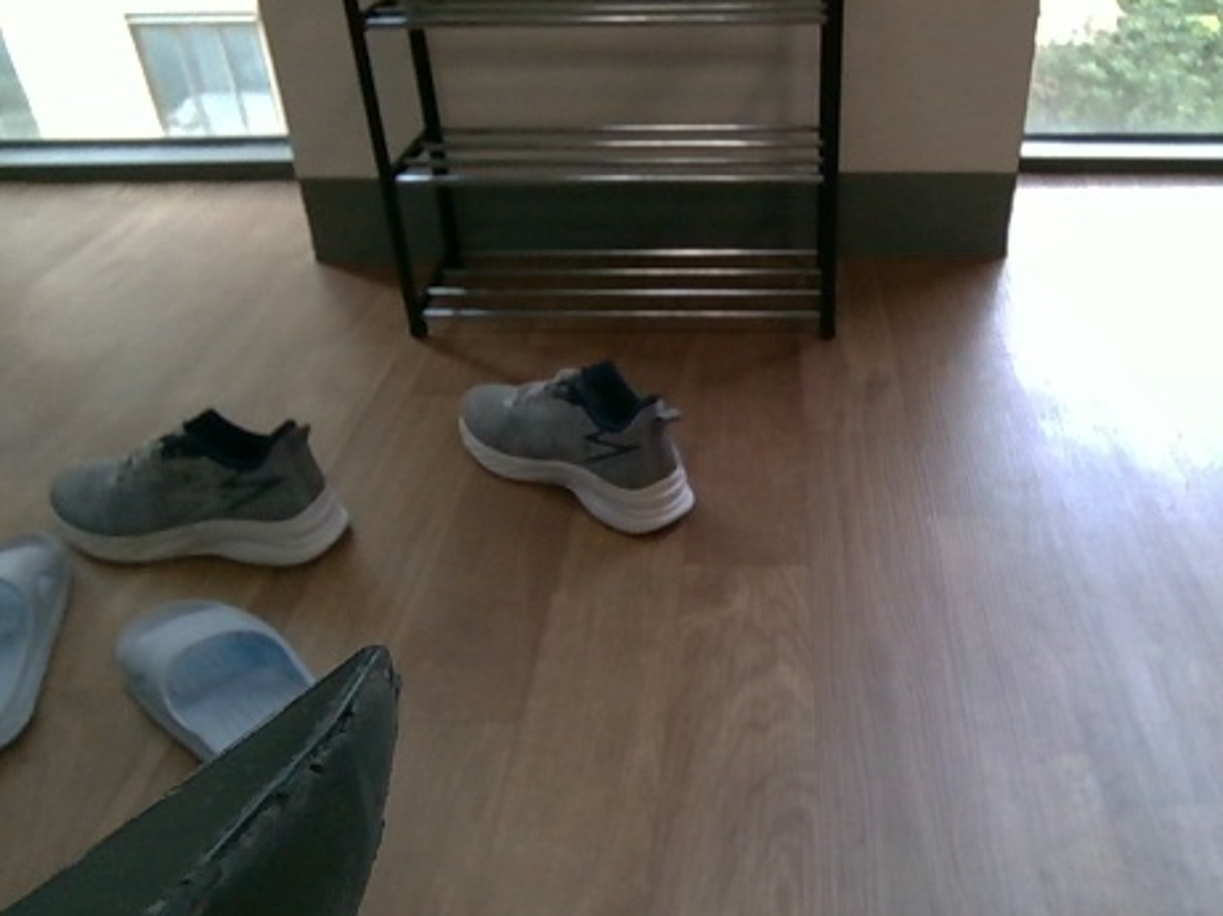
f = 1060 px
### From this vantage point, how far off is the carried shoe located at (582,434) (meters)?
0.937 m.

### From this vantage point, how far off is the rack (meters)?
1.360 m.

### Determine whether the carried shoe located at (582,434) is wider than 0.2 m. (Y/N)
N.

